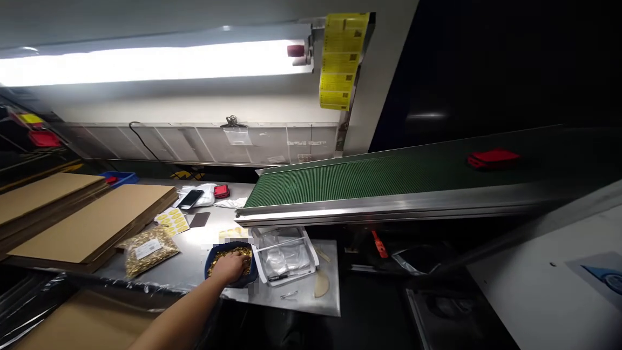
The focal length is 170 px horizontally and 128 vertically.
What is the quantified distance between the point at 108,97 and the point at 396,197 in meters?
1.342

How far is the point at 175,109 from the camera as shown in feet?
2.370

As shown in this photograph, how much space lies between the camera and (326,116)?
675mm

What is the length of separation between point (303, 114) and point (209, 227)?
811 mm

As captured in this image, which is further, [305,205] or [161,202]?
[161,202]

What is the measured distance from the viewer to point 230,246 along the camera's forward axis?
0.580 meters

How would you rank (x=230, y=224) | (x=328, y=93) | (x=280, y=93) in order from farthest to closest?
(x=230, y=224) > (x=280, y=93) > (x=328, y=93)

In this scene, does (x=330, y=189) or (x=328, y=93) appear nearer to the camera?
(x=328, y=93)

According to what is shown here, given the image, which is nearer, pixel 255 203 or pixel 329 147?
pixel 255 203

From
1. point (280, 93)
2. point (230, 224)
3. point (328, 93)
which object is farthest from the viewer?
point (230, 224)

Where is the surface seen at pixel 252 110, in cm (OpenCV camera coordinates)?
(-24.9, -36.8, 69.8)

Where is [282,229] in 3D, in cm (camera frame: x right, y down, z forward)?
(-13.5, 34.2, 78.5)

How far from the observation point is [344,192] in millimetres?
709

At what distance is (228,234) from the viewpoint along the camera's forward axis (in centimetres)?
73.6

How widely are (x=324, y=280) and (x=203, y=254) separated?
1.616 ft

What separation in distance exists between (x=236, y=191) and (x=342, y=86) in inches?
34.75

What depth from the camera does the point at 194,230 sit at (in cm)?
74.9

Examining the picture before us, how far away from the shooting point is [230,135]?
76.4 cm

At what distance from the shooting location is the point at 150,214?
0.779 metres

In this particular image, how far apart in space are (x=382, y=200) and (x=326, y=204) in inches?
6.29

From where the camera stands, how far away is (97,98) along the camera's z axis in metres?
0.709

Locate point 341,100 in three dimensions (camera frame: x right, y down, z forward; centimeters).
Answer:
(8.6, -28.8, 50.0)

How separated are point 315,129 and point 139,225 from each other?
1010 millimetres
